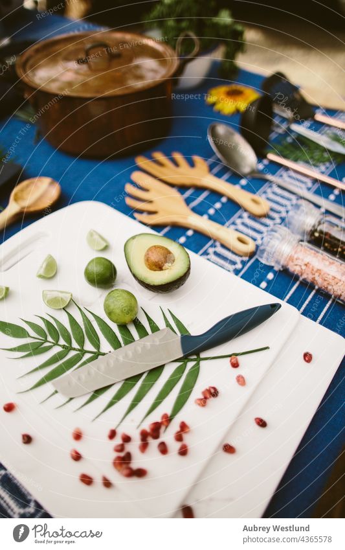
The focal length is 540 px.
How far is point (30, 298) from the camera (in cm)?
69.9
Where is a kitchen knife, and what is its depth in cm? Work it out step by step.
Location: (157, 352)
Edge pixels: (54, 387), (279, 307)
Size in the image = √((279 − 54)² + (387 − 307)²) = 239 px
Actual size ≈ 28.6 cm
Distance from the camera = focal length × actual size ÷ size in the image = 540 × 28.6 ÷ 239 = 64.6 cm
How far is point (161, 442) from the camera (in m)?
0.60
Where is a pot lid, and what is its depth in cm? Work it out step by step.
Location: (97, 63)
Edge pixels: (17, 67), (177, 61)
Size in the image = √((177 − 17)² + (67 − 61)²) = 160 px
Actual size ≈ 25.4 cm
Distance from the camera = focal length × actual size ÷ size in the image = 540 × 25.4 ÷ 160 = 85.7 cm
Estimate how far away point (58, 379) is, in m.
0.63
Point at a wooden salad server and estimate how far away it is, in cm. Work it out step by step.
Location: (200, 179)
Edge pixels: (138, 156), (268, 208)
Size in the image = √((268 − 138)² + (208 − 156)²) = 140 px
Actual size ≈ 23.1 cm
Distance from the camera = focal length × actual size ÷ size in the image = 540 × 23.1 ÷ 140 = 89.1 cm
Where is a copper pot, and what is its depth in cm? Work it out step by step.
Location: (101, 91)
Edge pixels: (25, 92), (171, 87)
Size in the image = √((171 − 25)² + (92 − 87)²) = 146 px
Actual size ≈ 23.0 cm
Distance from the camera = focal length × actual size ÷ size in the image = 540 × 23.0 ÷ 146 = 85.1 cm
